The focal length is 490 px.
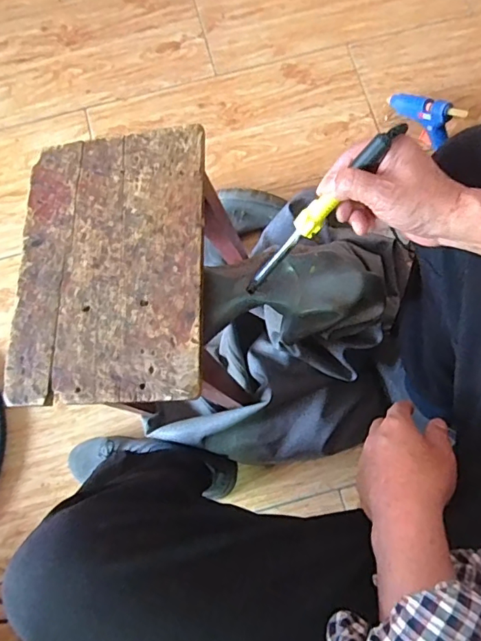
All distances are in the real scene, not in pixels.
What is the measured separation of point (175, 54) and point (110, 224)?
0.655 metres

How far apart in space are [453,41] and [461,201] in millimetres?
817

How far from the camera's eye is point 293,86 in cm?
100.2

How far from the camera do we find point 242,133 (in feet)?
3.220

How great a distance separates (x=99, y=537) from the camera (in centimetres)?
35.0

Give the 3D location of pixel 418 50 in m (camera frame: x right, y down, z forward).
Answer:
(0.371, -0.563, 1.010)

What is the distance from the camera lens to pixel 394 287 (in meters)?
0.857

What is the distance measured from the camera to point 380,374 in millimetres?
791

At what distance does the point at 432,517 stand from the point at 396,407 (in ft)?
0.373

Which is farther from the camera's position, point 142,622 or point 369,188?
point 369,188

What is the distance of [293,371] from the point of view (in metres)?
0.741

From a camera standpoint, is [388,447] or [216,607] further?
[388,447]

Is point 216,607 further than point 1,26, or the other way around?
point 1,26

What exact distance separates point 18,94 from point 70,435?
0.708 metres

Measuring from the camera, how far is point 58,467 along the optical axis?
0.835 meters

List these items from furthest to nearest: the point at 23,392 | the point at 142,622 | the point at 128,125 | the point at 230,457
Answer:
1. the point at 128,125
2. the point at 230,457
3. the point at 23,392
4. the point at 142,622

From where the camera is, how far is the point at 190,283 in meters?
0.508

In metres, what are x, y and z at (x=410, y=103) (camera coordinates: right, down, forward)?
(0.317, -0.404, 0.906)

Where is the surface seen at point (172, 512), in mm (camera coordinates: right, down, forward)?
(-55, 157, 397)

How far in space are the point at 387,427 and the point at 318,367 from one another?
0.288 m

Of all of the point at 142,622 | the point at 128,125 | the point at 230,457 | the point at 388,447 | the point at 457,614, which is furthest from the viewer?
the point at 128,125

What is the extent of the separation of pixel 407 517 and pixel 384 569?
40mm

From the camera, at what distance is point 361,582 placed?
1.209 feet
